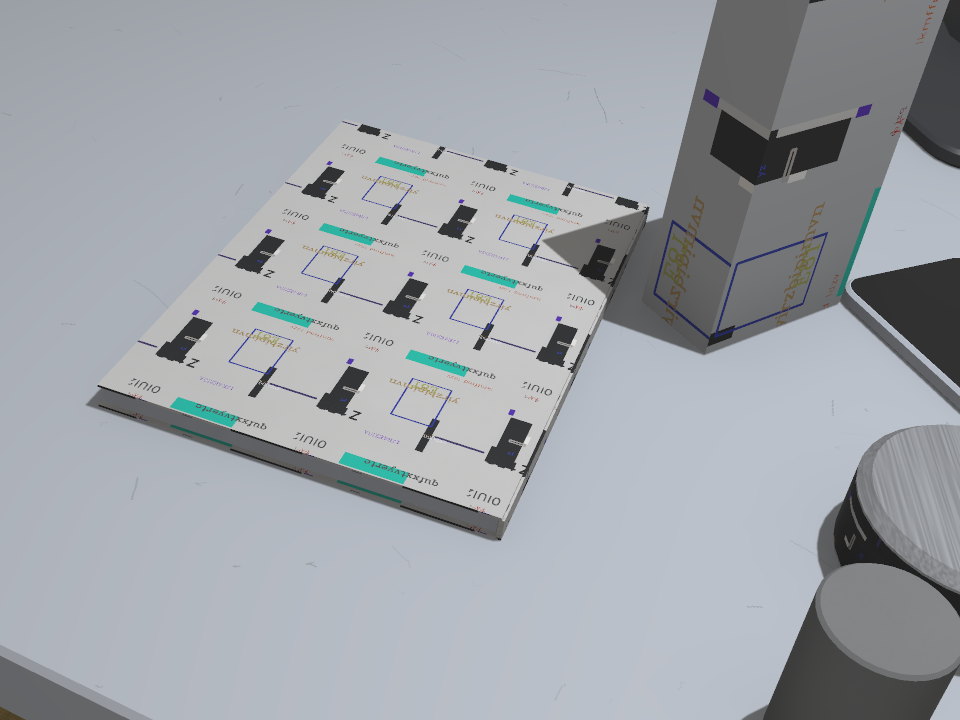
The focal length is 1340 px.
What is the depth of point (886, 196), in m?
0.669
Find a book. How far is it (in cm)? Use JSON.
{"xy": [391, 325], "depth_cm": 51.8}
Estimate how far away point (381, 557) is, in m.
0.437
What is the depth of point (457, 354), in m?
0.509
